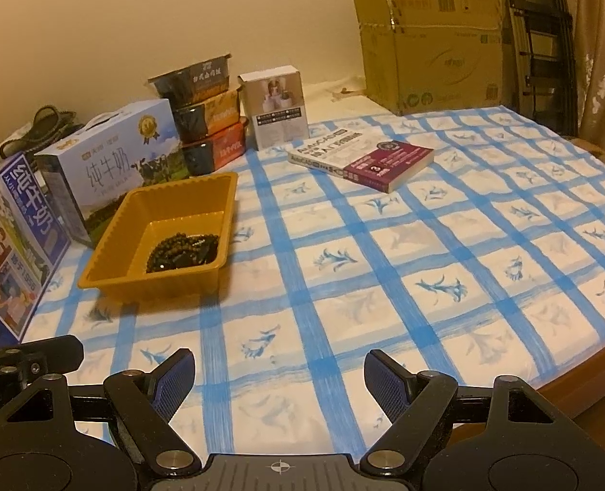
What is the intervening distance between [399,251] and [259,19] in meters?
1.162

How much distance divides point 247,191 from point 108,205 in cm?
27.1

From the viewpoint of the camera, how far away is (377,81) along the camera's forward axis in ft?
3.511

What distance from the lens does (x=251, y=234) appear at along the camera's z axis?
0.573 meters

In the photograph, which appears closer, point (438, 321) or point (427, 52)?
point (438, 321)

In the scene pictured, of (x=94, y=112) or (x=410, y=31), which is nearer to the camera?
(x=410, y=31)

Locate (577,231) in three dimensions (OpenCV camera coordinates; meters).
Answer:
(0.470, -0.034, 0.483)

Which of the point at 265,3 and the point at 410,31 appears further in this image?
the point at 265,3

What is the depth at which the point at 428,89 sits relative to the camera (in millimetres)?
961

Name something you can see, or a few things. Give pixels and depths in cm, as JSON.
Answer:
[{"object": "orange plastic tray", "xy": [111, 254], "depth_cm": 50.3}]

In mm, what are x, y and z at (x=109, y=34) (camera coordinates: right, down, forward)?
(-719, -831, 1066)

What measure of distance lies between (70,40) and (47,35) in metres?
0.109

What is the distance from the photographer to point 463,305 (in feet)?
1.311

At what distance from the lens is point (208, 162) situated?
2.601 ft

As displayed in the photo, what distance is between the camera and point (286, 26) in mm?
1230

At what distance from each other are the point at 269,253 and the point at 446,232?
27.0cm

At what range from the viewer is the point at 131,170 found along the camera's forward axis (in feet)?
2.075

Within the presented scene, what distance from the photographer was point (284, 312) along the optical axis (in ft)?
1.405
